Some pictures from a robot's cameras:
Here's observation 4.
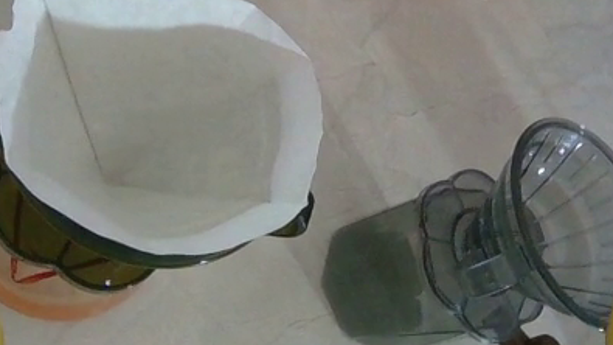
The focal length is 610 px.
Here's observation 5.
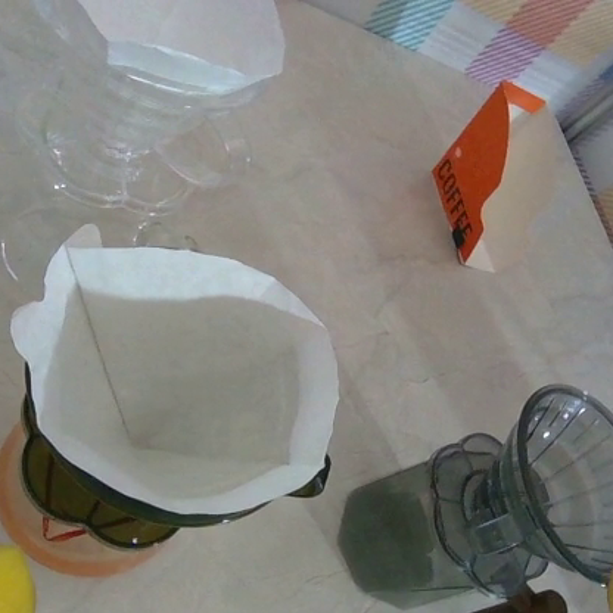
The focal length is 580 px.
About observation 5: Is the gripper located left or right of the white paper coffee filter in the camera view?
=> right
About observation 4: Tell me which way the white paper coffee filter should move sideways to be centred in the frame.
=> right
